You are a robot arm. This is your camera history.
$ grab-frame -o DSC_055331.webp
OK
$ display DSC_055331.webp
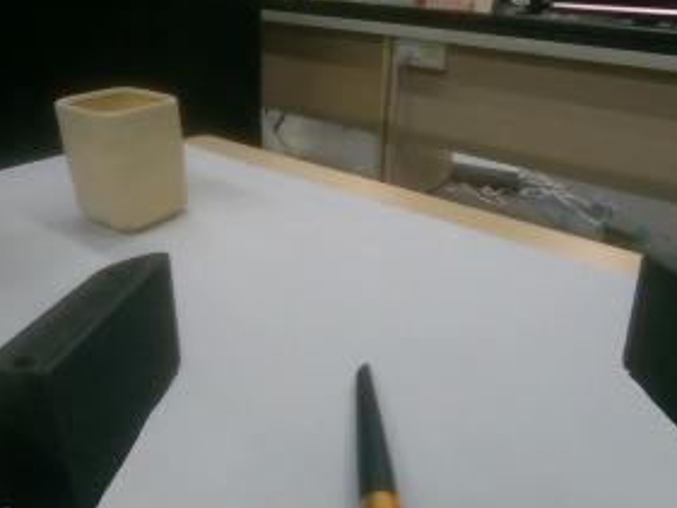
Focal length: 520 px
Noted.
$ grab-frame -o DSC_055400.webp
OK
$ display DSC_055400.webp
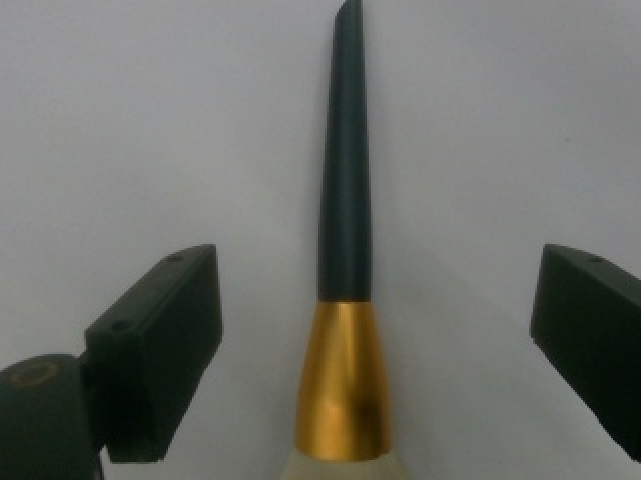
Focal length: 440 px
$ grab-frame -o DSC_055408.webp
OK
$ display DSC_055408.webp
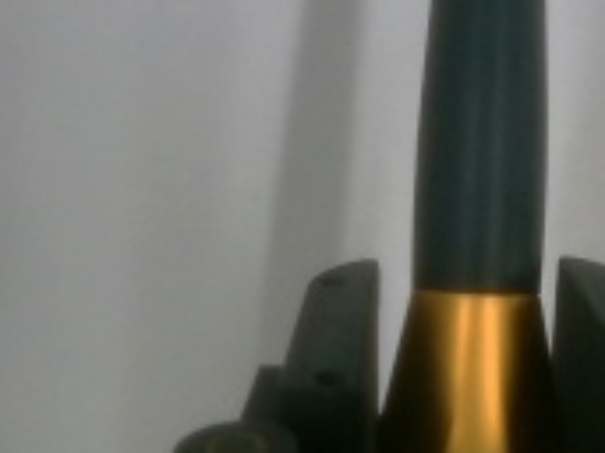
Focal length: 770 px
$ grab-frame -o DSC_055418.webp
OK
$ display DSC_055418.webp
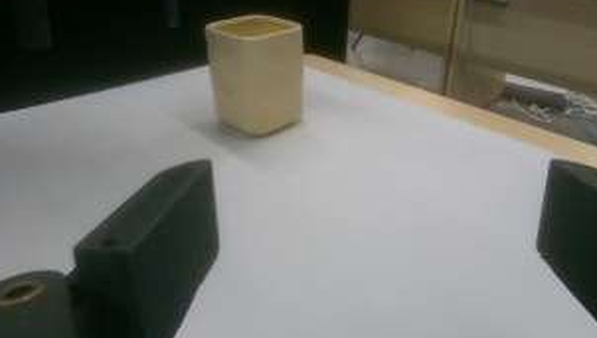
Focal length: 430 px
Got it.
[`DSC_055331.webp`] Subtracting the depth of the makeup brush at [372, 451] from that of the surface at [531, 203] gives 1929 millimetres.
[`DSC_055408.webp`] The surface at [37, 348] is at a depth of 201 millimetres.
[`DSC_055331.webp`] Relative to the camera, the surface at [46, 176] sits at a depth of 574 millimetres.
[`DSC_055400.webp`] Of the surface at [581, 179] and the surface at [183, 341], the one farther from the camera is the surface at [581, 179].
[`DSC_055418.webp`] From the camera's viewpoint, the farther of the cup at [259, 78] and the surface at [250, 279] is the cup at [259, 78].
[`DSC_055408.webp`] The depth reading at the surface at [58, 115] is 188 millimetres.
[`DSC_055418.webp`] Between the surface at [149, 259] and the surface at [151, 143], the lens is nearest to the surface at [149, 259].
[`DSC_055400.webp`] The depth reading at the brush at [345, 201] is 136 millimetres.
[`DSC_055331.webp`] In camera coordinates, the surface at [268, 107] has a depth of 2153 millimetres.
